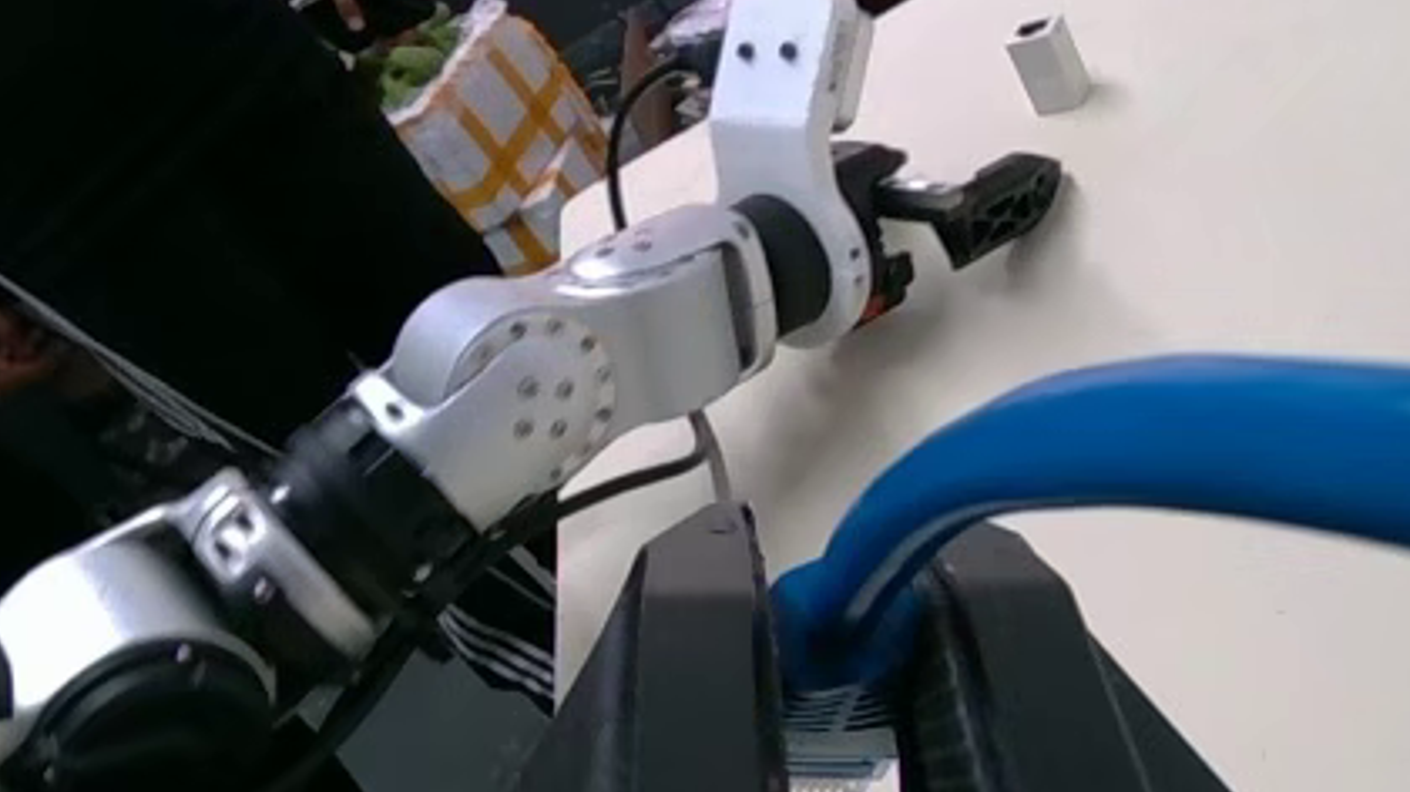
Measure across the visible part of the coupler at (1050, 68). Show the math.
True span ≈ 3.9 cm
Edges: (1028, 20), (1069, 108)
Span in the image = √((1069 − 1028)² + (108 − 20)²) = 97 px
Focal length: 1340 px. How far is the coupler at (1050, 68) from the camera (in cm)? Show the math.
Depth = focal length × true span / span in the image = 1340 × 3.9 / 97 = 53.9 cm
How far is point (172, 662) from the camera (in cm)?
33.4
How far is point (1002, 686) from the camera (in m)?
0.07
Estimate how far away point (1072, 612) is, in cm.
7.7
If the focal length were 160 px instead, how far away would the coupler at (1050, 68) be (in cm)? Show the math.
Depth = focal length × true span / span in the image = 160 × 3.9 / 97 = 6.4 cm
